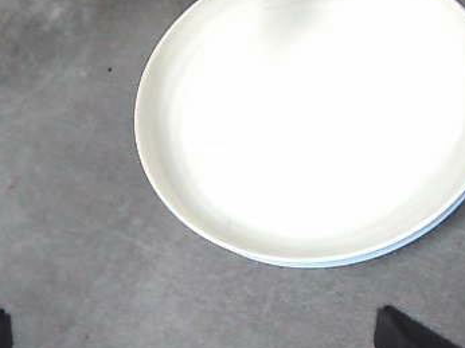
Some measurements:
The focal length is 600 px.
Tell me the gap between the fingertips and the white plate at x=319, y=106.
~27.6 cm

